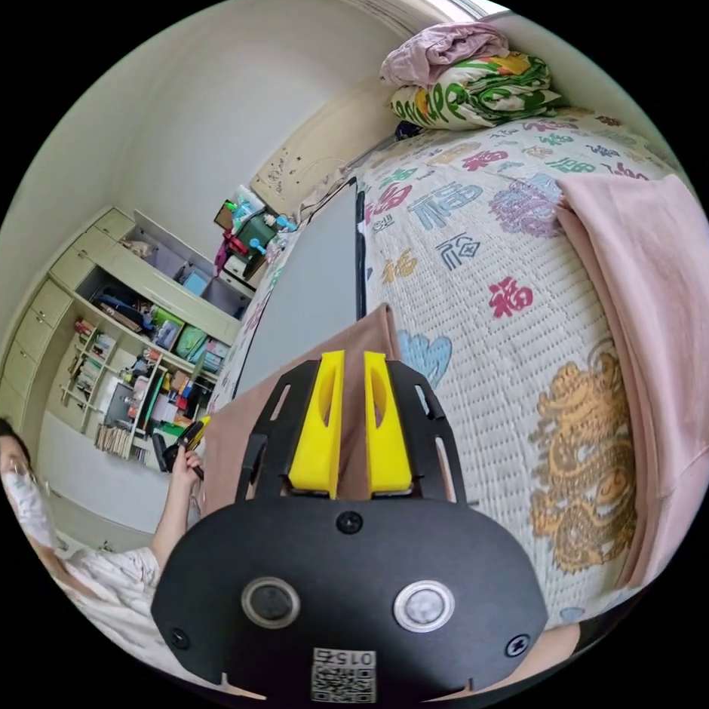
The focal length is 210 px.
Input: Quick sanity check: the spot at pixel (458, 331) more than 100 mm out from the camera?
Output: Yes
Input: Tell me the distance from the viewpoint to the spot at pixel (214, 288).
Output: 2643 mm
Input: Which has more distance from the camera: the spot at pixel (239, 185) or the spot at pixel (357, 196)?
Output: The spot at pixel (239, 185)
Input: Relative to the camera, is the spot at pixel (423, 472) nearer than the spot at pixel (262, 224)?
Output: Yes
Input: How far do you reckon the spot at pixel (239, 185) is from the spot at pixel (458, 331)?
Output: 2564 mm
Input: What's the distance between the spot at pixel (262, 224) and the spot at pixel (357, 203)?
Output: 1587 mm
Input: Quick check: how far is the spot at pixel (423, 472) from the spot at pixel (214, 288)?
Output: 3462 mm
